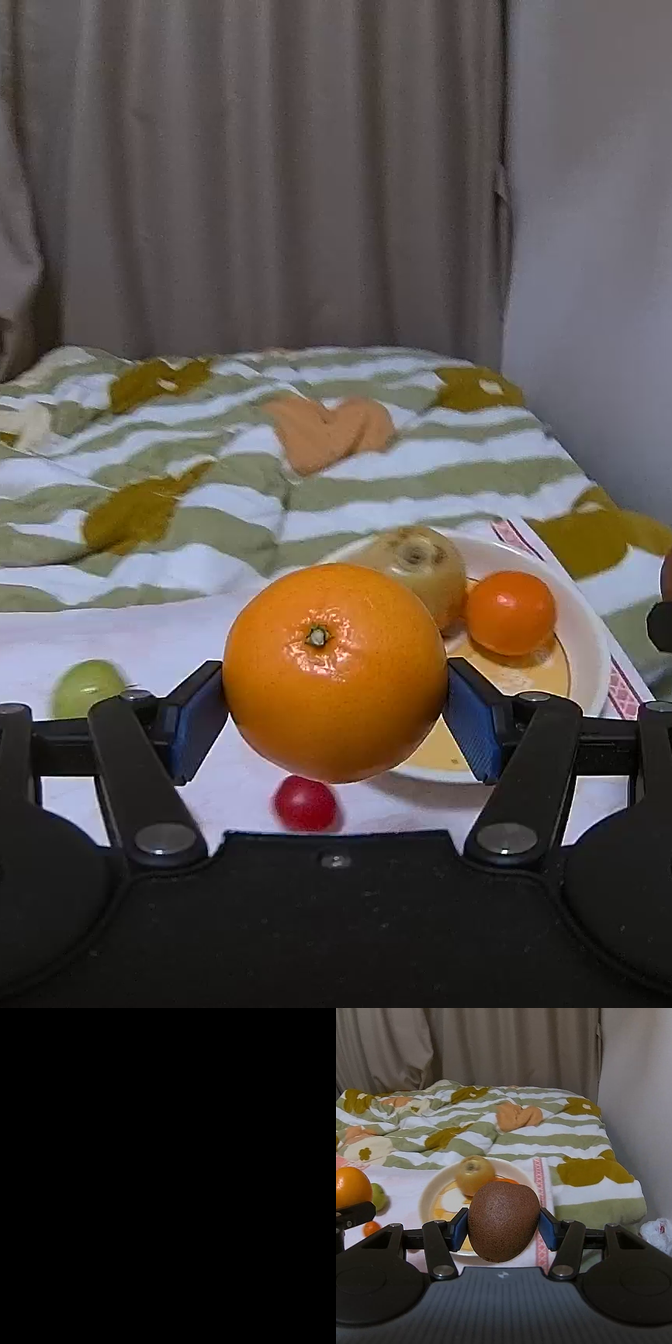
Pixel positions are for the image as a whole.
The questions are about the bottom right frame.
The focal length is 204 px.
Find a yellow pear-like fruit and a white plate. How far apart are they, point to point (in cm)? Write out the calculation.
Yellow pear-like fruit: pixel (474, 1174), depth ~ 32.5 cm
White plate: pixel (430, 1192), depth ~ 34.5 cm
Offset in the image plane ~ 9.0 cm
Depth offset = 34.5 - 32.5 = 2.0 cm
Distance = sqrt(offset in the image plane**2 + depth offset**2) = sqrt(9.0**2 + 2.0**2) = 9.2 cm
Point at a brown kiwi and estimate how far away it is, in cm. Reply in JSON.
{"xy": [504, 1221], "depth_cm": 11.6}
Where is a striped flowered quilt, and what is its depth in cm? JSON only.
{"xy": [472, 1124], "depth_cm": 89.0}
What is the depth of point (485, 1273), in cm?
5.7
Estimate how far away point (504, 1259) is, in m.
0.120
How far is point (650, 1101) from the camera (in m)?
0.629
